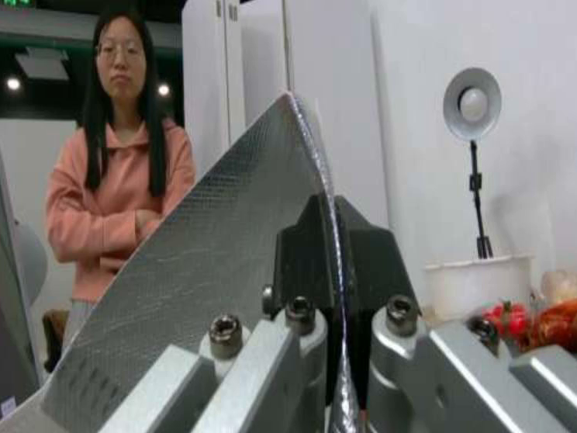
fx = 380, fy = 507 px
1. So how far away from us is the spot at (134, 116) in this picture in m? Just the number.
1.13
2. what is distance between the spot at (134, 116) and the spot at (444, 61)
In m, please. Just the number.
1.04
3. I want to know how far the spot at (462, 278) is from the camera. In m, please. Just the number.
0.76
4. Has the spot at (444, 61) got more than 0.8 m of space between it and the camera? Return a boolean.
True
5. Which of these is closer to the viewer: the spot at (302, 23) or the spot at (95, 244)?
spot at (95, 244)
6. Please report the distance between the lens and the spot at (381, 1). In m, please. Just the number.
1.64
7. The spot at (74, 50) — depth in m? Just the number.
4.34
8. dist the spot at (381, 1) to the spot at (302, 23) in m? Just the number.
0.38
